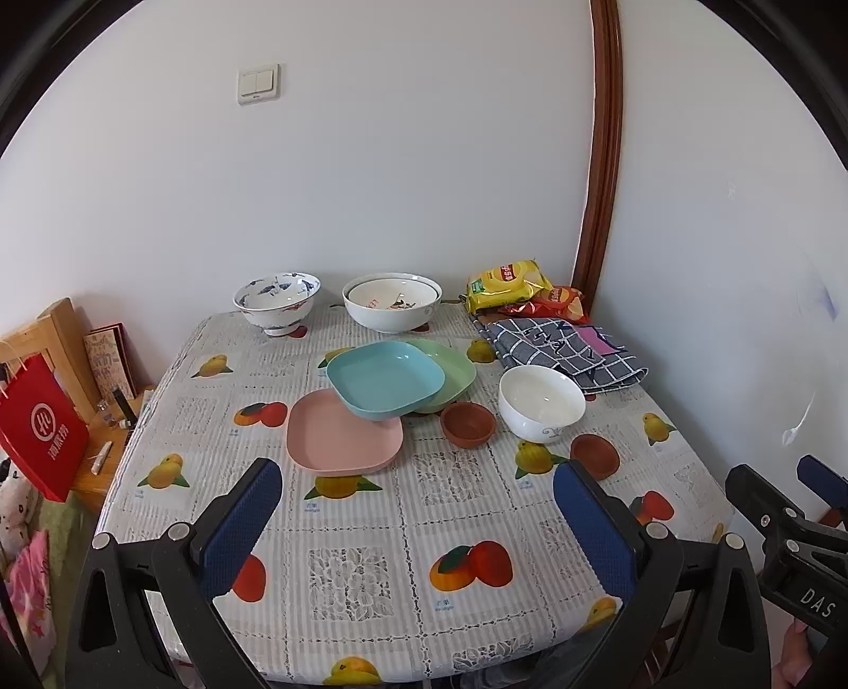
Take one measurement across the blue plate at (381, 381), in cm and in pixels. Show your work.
Actual size ≈ 13.9 cm
Edges: (338, 395), (435, 363)
Size in the image = sqrt((435 - 338)^2 + (395 - 363)^2) = 102 px
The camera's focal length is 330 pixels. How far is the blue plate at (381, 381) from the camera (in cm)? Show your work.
Distance from the camera = focal length * actual size / size in the image = 330 * 13.9 / 102 = 45.0 cm
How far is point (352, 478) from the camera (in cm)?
36.2
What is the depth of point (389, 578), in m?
0.265
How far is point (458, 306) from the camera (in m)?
0.747
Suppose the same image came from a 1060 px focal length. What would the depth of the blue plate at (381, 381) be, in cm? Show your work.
Distance from the camera = focal length * actual size / size in the image = 1060 * 13.9 / 102 = 144.5 cm
